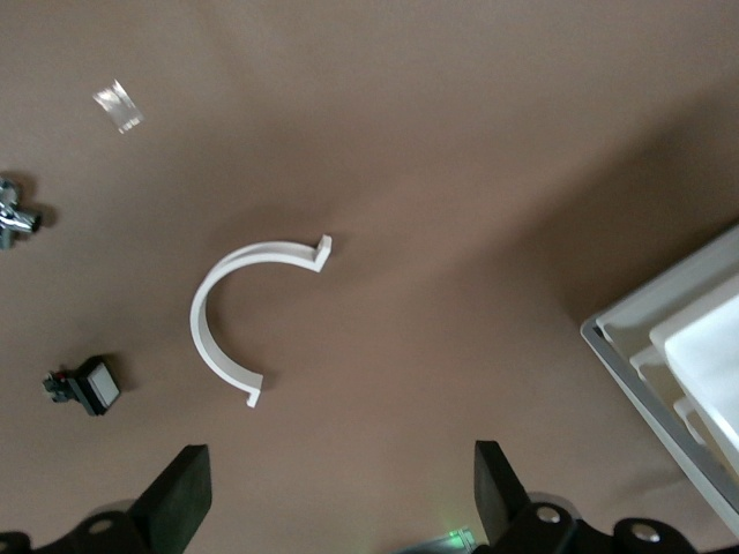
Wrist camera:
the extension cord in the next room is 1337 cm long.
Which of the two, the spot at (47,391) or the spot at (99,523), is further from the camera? the spot at (47,391)
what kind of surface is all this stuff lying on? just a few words a plain brownish surface
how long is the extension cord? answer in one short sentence the extension cord is 1337 cm long.
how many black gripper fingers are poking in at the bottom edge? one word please two
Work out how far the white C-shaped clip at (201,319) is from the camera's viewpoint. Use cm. 42.2 centimeters
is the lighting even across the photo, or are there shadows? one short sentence it's uneven, with soft shadows and a darker patch on the right.
